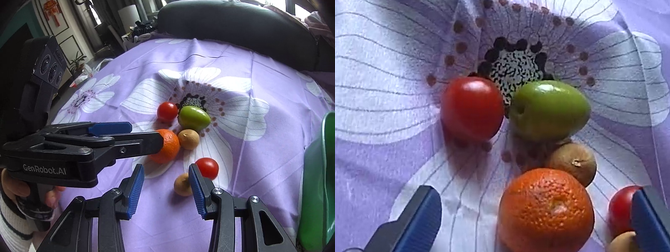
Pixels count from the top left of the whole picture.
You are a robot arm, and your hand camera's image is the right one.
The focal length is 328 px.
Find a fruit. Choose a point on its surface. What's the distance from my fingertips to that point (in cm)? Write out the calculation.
Where the fingertips would meet: at (541, 192), depth ≈ 13.1 cm
Fruit: at (546, 223), depth ≈ 12.3 cm
Forward = object depth - fingertip depth = 12.3 - 13.1 = -0.8 cm
Right of the fingertips ≈ 0.2 cm
Down from the fingertips ≈ 1.0 cm
Distance = sqrt(forward^2 + right^2 + down^2) = sqrt((-0.8)^2 + 0.2^2 + 1.0^2) = 1.3 cm
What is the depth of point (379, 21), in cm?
14.4
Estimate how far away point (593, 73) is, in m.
0.21
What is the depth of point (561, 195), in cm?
13.0
